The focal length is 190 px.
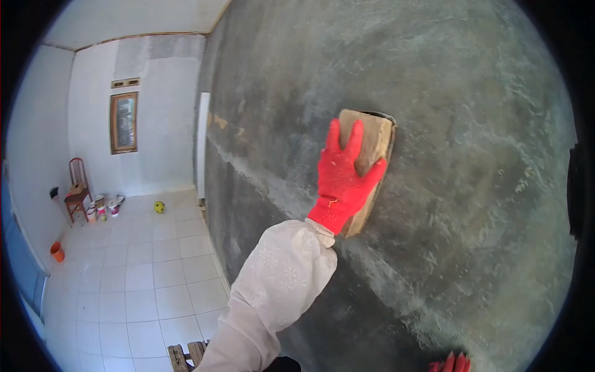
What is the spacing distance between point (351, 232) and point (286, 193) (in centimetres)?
28.7

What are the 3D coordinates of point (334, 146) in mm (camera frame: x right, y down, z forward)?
(69, -76, 307)

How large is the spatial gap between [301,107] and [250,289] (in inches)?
17.27

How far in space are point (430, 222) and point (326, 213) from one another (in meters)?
0.172

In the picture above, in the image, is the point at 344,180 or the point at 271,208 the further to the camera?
the point at 271,208

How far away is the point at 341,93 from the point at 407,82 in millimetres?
153

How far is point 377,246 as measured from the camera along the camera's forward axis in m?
0.329

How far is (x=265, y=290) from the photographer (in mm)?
243

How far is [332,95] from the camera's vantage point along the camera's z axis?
1.241 ft

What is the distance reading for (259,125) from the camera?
69.0cm

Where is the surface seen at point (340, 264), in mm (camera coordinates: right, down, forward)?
(114, 174, 420)

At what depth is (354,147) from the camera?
285mm

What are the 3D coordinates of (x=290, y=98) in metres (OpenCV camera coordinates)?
(-0.006, -0.270, 0.508)

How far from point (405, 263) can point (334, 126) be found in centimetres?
27.4

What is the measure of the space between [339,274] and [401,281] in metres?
0.170

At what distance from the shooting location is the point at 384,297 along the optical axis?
12.30 inches

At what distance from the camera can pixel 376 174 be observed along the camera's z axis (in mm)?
271

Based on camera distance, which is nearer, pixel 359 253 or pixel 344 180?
pixel 344 180

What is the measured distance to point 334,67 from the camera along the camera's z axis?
35.2 cm

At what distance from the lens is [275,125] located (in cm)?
59.3

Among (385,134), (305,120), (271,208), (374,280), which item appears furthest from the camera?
(271,208)

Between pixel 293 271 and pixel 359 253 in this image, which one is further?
pixel 359 253

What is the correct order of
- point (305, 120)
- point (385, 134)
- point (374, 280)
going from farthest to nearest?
1. point (305, 120)
2. point (374, 280)
3. point (385, 134)
